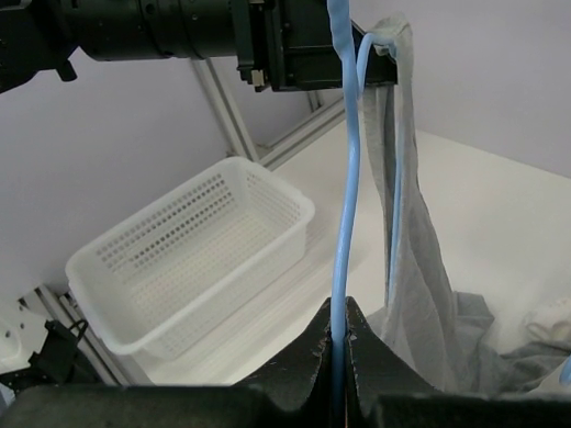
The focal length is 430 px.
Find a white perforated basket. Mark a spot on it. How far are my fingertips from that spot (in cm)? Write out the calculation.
Where the fingertips would meet: pixel (338, 303), depth ≈ 14.9 cm
White perforated basket: pixel (181, 263), depth ≈ 77.9 cm
Ahead = object depth − fingertip depth = 77.9 − 14.9 = 63.0 cm
Right of the fingertips ≈ -30.0 cm
Down from the fingertips ≈ 1.4 cm
Distance = √(ahead² + right² + down²) = √(63.0² + (-30.0)² + 1.4²) = 69.8 cm
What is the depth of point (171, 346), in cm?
60.4
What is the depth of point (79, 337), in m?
0.692
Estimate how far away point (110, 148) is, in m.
0.788
